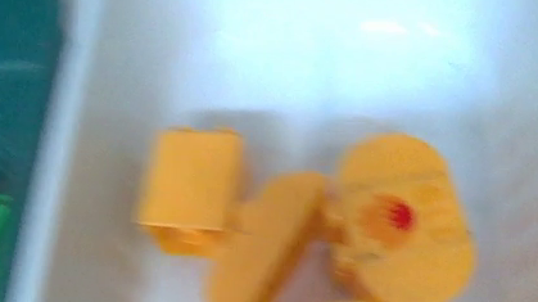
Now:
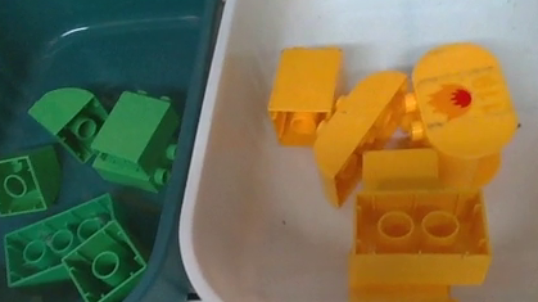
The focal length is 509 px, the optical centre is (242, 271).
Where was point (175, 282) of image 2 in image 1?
out of view
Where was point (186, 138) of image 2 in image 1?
out of view
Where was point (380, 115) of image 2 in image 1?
[293, 238]
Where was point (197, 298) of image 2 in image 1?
out of view
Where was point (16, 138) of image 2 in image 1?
out of view
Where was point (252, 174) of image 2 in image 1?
out of view
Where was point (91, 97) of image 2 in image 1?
out of view
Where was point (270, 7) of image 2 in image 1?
[140, 65]
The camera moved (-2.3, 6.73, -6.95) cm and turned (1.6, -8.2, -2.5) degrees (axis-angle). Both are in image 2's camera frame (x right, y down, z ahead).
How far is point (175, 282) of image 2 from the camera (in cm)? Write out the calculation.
In image 1: out of view, so can't triangulate
Estimated depth ≈ 21.8 cm
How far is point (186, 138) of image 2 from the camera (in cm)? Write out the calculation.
In image 1: out of view, so can't triangulate
Estimated depth ≈ 21.4 cm
